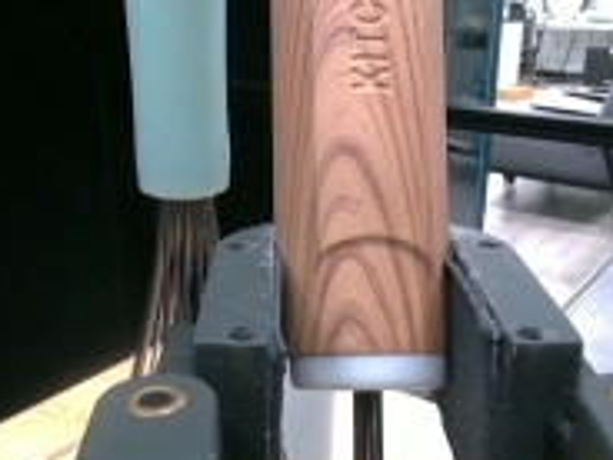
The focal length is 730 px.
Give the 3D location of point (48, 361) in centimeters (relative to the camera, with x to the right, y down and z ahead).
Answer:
(-48.9, 25.0, 136.4)

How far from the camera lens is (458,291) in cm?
9.1

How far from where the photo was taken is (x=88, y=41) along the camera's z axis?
129.9cm

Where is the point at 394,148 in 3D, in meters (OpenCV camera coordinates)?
(0.012, -0.011, 0.096)

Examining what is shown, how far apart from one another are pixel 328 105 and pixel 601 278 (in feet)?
8.885

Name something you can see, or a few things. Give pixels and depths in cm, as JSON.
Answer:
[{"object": "teal handle", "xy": [171, 31], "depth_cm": 14.8}]

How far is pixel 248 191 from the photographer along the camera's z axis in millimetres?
1442

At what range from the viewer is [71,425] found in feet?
1.930

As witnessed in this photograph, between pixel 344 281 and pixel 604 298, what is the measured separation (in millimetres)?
2534

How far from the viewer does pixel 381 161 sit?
3.78 inches

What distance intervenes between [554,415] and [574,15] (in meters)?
4.829

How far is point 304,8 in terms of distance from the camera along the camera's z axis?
0.099 metres

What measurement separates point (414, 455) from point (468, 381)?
488 mm

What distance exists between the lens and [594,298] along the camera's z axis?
7.923 ft

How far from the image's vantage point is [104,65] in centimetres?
133.8

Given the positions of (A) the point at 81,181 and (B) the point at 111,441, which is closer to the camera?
(B) the point at 111,441
